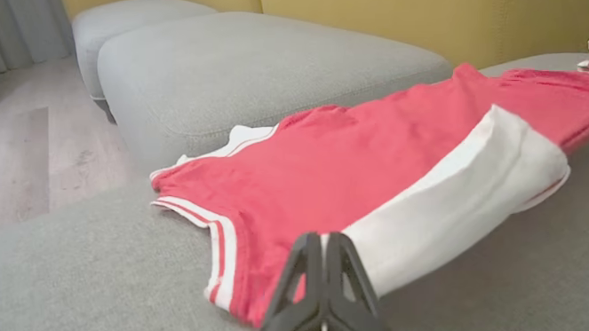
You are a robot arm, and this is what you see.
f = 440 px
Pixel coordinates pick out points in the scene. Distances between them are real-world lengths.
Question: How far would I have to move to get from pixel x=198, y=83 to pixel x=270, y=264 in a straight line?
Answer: Approx. 57.0 centimetres

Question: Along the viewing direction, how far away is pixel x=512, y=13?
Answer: Approx. 76.1 centimetres

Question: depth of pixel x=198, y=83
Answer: Approx. 76.6 centimetres

